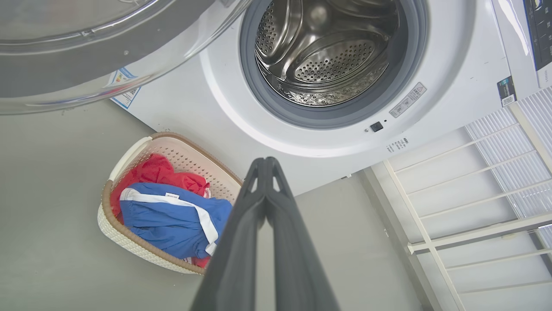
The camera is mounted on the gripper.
Q: What's the distance to pixel (122, 229) from the camera position?
Options: 0.21 metres | 0.33 metres
A: 0.33 metres
Q: Which sits closer to the camera, pixel (440, 203) or pixel (370, 52), in this frame?
Options: pixel (370, 52) | pixel (440, 203)
A: pixel (370, 52)
Q: Does the camera see pixel (107, 272) at a greater distance than pixel (464, 236)?
Options: No | Yes
A: No
Q: Pixel (507, 195) — depth?
Options: 0.30 metres | 1.36 metres | 0.64 metres
A: 1.36 metres
Q: depth from camera for pixel (397, 166)
Options: 0.53 metres | 0.99 metres | 3.49 metres | 1.86 metres
A: 1.86 metres
